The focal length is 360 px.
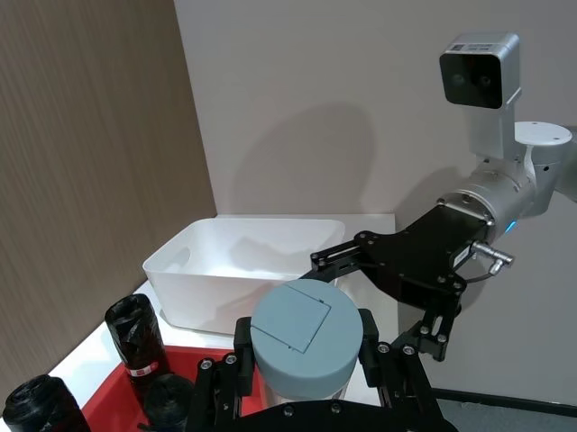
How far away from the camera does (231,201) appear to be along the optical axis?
99.7 centimetres

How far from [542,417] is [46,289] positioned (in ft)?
4.302

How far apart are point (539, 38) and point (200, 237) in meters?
0.767

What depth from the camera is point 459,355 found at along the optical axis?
40.49 inches

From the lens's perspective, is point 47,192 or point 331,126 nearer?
point 47,192

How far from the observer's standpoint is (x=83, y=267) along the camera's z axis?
577 mm

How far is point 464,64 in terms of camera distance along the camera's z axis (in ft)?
0.741

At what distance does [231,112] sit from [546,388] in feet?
3.831

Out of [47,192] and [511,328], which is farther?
[511,328]

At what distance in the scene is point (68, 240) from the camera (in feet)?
1.808

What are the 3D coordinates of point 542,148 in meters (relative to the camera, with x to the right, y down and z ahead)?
(0.222, -0.055, 0.309)

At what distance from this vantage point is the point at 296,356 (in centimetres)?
15.3

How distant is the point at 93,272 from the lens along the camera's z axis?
598 mm

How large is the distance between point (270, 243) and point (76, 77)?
1.404 feet

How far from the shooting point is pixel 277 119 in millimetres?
874

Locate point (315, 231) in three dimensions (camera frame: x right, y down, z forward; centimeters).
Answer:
(4.6, 3.7, 64.0)

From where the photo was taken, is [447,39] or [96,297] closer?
[96,297]

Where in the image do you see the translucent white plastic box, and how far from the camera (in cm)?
[208,288], 50.7 cm
